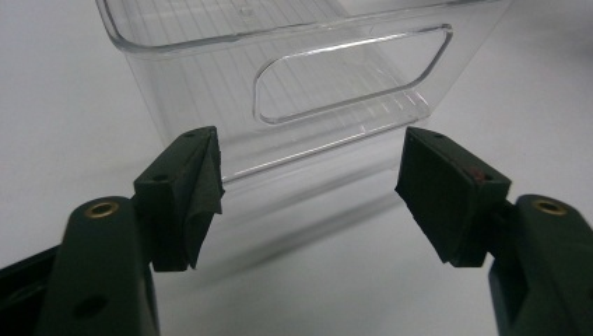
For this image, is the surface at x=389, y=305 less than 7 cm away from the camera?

No

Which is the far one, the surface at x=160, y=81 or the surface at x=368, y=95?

My answer is the surface at x=368, y=95.

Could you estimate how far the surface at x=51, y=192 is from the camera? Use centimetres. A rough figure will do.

Its depth is about 13 cm.

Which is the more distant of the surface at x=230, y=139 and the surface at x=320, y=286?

The surface at x=230, y=139 is farther.

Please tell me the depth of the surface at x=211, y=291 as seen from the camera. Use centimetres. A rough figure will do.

Roughly 12 cm.

